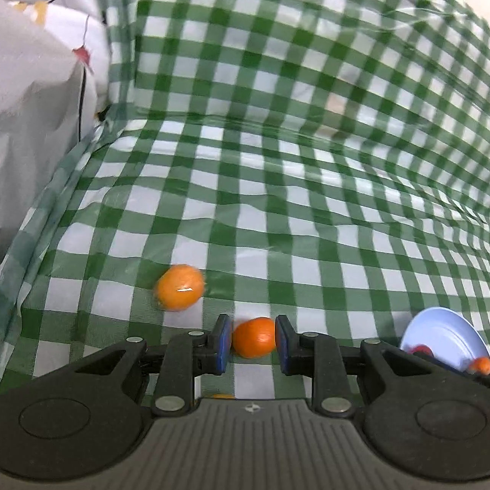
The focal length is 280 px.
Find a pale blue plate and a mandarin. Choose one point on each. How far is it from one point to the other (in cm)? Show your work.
Pale blue plate: at (440, 334), depth ≈ 28.8 cm
Mandarin: at (253, 337), depth ≈ 20.7 cm
Offset across the image ≈ 23.7 cm
Depth offset = 28.8 - 20.7 = 8.1 cm
Straight-line distance = √(offset across the image² + depth offset²) = √(23.7² + 8.1²) = 25.0 cm
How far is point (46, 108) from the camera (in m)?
0.194
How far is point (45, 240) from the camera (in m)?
0.217
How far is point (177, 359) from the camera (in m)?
0.082
